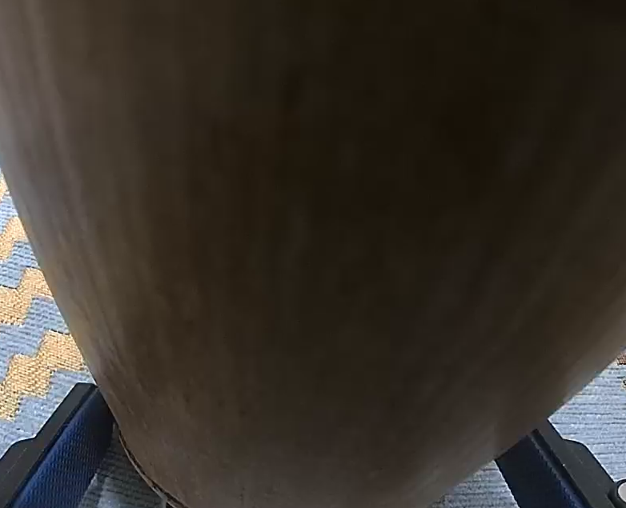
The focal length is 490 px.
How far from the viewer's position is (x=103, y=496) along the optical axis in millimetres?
118

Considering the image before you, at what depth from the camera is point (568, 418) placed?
165 millimetres

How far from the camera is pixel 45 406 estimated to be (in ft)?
0.45

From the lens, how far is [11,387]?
14.0cm
